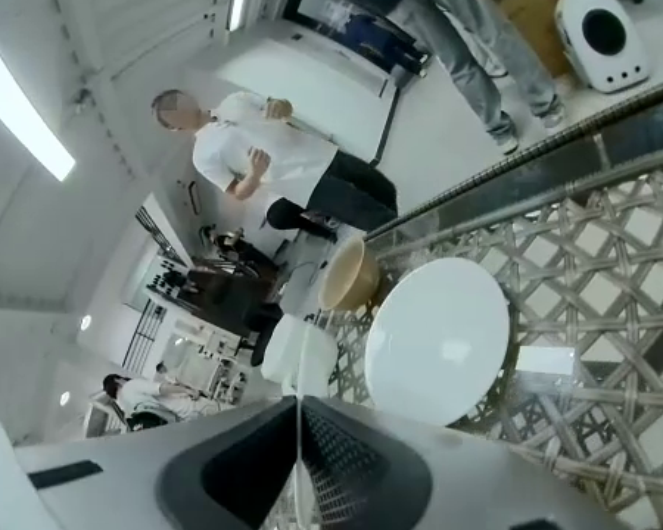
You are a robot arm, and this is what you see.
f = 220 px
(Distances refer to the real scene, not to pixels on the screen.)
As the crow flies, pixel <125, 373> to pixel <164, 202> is 2.67 metres.
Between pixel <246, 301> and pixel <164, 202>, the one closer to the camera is pixel <246, 301>.
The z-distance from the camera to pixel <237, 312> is 2.02 metres.
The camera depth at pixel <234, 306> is 2.04 metres.
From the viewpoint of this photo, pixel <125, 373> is 1.78 metres away.
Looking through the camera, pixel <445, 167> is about 1.50 metres away.
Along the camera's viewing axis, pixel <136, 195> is 2.26 metres out.
